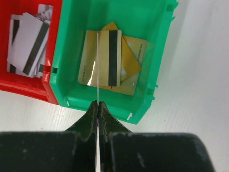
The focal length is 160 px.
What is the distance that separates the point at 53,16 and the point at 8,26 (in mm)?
113

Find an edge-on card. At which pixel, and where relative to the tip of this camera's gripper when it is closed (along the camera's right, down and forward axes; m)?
(97, 61), offset (-0.011, -0.056, 0.093)

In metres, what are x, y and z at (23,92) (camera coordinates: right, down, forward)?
(-0.139, 0.010, 0.224)

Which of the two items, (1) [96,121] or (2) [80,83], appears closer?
(1) [96,121]

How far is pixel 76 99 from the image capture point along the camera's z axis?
0.701ft

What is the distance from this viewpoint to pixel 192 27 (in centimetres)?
23.9

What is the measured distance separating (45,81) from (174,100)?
0.19 m

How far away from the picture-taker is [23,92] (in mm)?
224

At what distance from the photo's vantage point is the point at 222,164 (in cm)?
25.7

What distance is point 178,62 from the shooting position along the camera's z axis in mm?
245

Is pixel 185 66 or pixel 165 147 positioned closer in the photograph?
pixel 165 147

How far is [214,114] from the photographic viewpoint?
9.84 inches

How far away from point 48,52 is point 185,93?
20.7cm

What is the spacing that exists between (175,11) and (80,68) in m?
0.17

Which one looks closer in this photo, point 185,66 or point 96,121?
point 96,121

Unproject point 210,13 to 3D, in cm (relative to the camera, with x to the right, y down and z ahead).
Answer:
(13.8, -10.5, 23.6)

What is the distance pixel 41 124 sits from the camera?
0.27 metres

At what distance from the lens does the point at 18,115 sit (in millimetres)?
269
